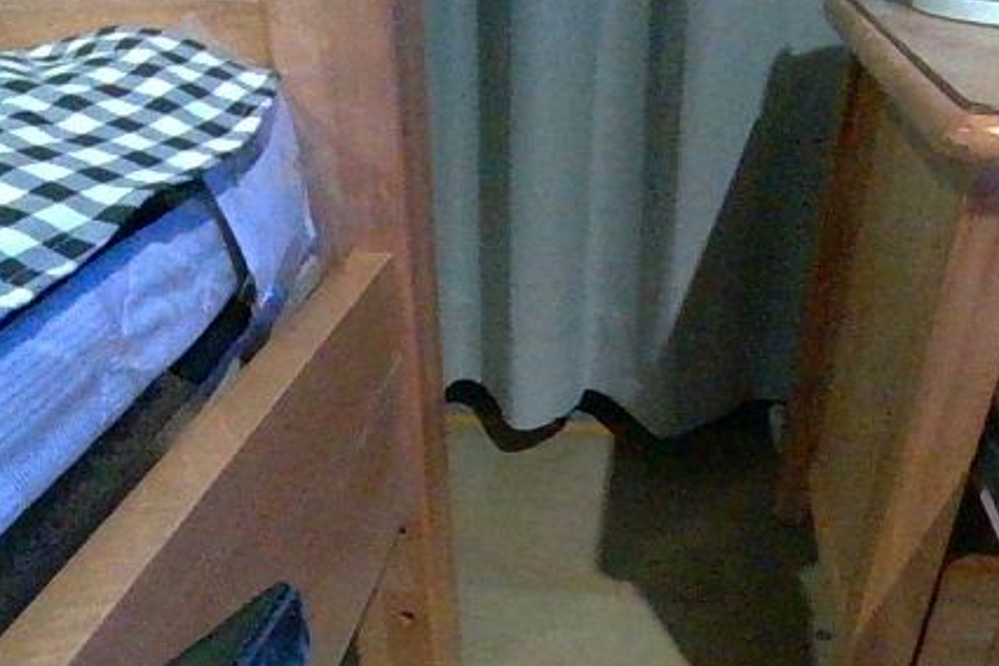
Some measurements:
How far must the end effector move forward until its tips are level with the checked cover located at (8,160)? The gripper's remaining advance to be level with the checked cover located at (8,160) is 0.211 m.
